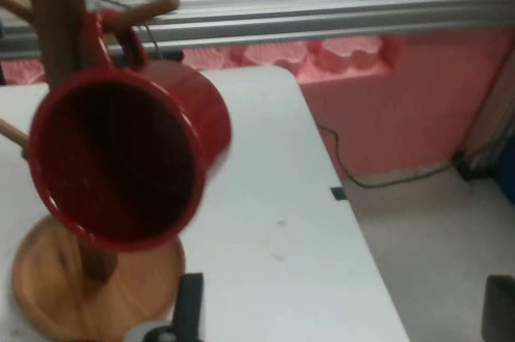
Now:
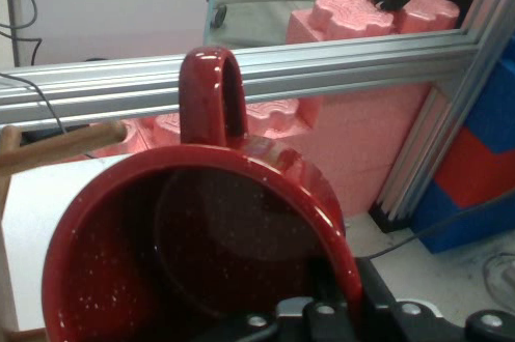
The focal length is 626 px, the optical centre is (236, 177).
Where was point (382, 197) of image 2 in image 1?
[466, 145]
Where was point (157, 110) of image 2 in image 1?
[242, 40]
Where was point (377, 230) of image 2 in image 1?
[458, 177]
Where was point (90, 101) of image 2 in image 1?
[184, 28]
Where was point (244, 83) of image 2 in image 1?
[325, 18]
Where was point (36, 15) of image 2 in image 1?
out of view
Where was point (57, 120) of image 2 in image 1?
[155, 44]
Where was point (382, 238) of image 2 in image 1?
[462, 186]
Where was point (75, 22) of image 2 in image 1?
out of view
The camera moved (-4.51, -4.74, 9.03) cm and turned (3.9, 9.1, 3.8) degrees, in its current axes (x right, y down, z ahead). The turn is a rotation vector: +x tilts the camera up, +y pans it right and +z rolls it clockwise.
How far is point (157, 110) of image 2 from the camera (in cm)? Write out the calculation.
Same point in image 1: (242, 40)
Lens distortion: small
Without the rotation = (242, 40) rotated by (-3.9, -9.1, -3.8) degrees = (135, 86)
Disparity in y = 86 - 110 = -24 px
Pixels from centre = 86 - 177 = -91 px
Depth = (focal length * move down - pixels from centre * move ahead) / disparity = (626 * (-4.74) - (-91) * 9.03) / (-24) = (-2967.24 - (-821.73)) / (-24) = -2145.51 / (-24) = 89.4 cm
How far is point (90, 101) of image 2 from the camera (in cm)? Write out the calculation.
Same point in image 1: (184, 28)
Lens distortion: small
Without the rotation = (184, 28) rotated by (-3.9, -9.1, -3.8) degrees = (75, 76)
Disparity in y = 76 - 101 = -25 px
Pixels from centre = 76 - 177 = -101 px
Depth = (focal length * move down - pixels from centre * move ahead) / disparity = (626 * (-4.74) - (-101) * 9.03) / (-25) = (-2967.24 - (-912.03)) / (-25) = -2055.21 / (-25) = 82.2 cm
